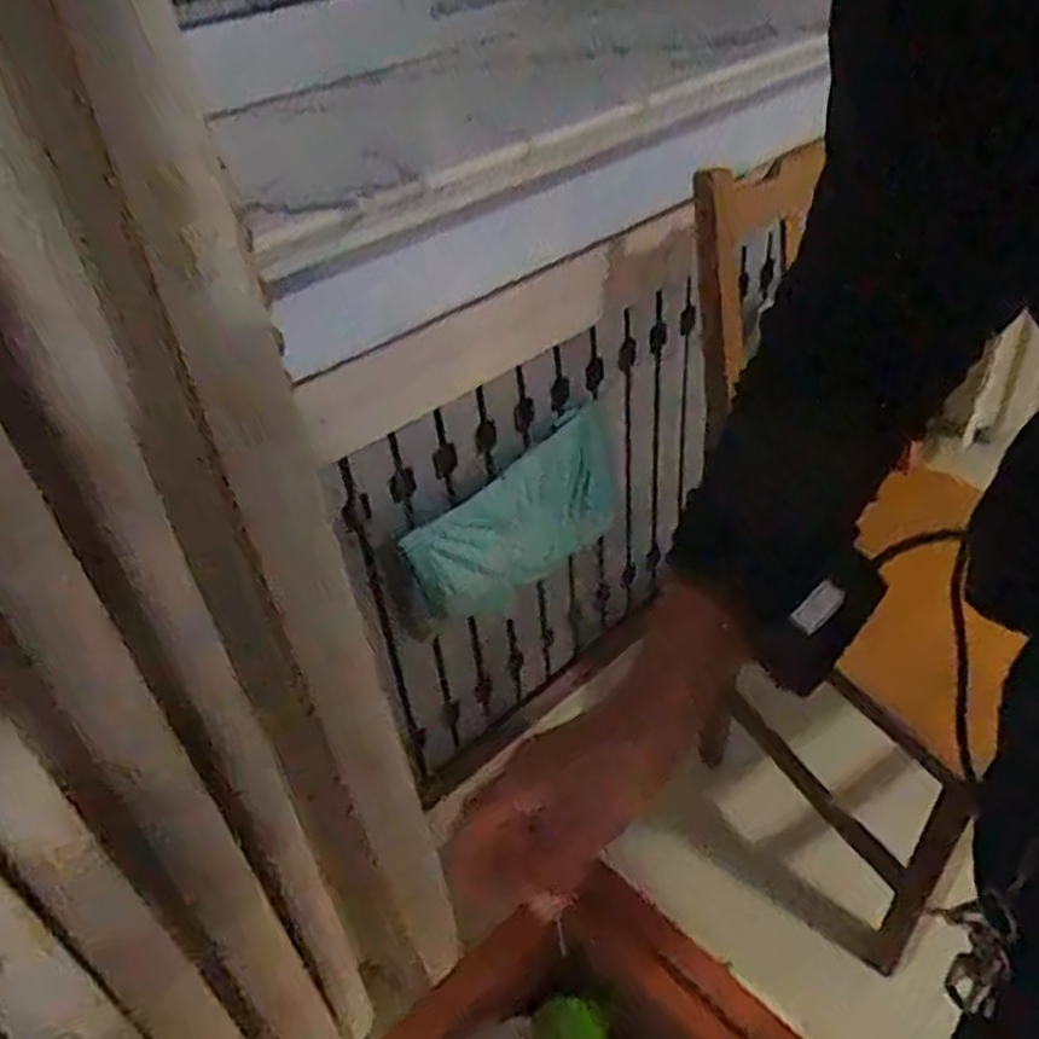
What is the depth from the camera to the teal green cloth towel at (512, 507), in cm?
109.2
